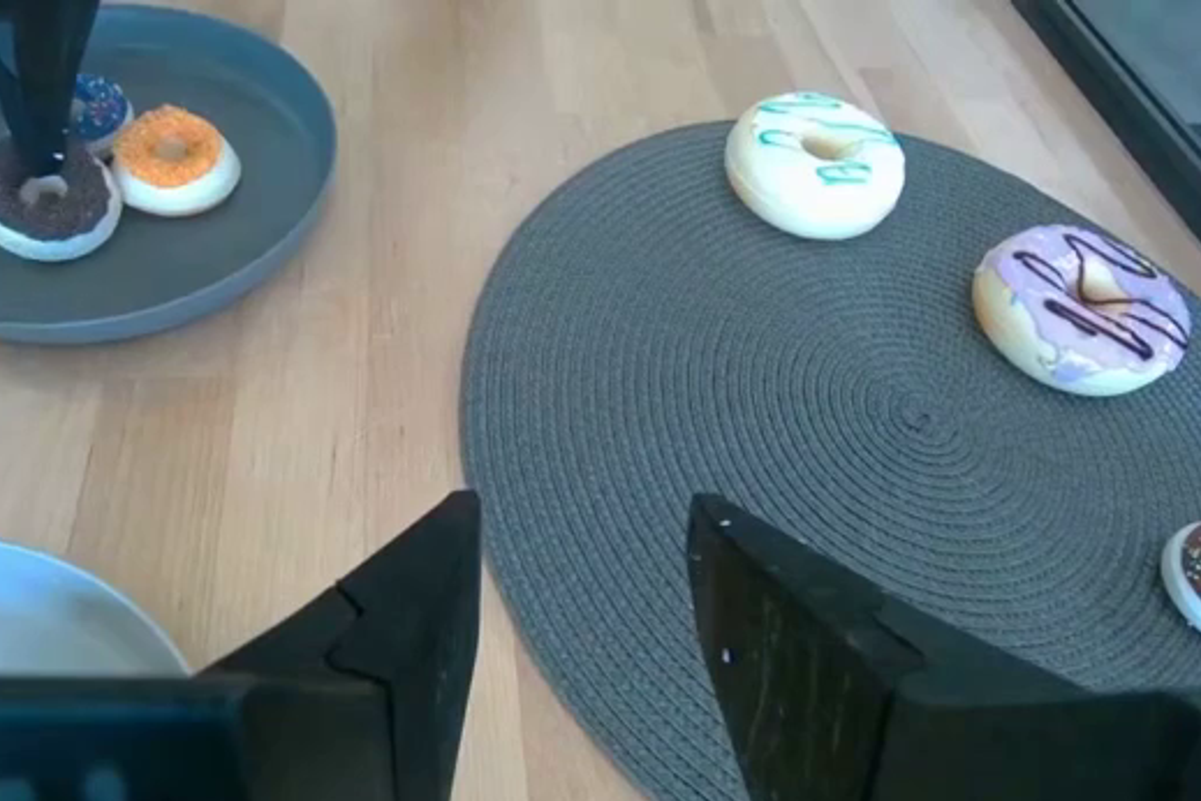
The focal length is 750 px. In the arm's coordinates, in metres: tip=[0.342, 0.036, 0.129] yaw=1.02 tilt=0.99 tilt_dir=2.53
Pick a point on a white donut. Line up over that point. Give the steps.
White donut: at (815, 163)
Spot straight below the gripper: (514, 754)
Error right in the picture: about 0.132 m
Error up in the picture: about 0.246 m
Picture right, in the arm's axes = (cos(yaw), sin(yaw)) = (cos(1.02), sin(1.02)) = (0.523, 0.852)
Picture up, in the arm's axes = (-sin(yaw), cos(yaw)) = (-0.852, 0.523)
Move = error right * picture right + error up * picture up = 0.132 * (0.523, 0.852) + 0.246 * (-0.852, 0.523) = (-0.141, 0.241) m
New position = tip + move = (0.342, 0.036) + (-0.141, 0.241) = (0.201, 0.277) m
Distance to move = sqrt((-0.141)^2 + 0.241^2) = 0.279 m
Lined up to begin with (within 0.02 m)? 0.279 >= 0.02, so no
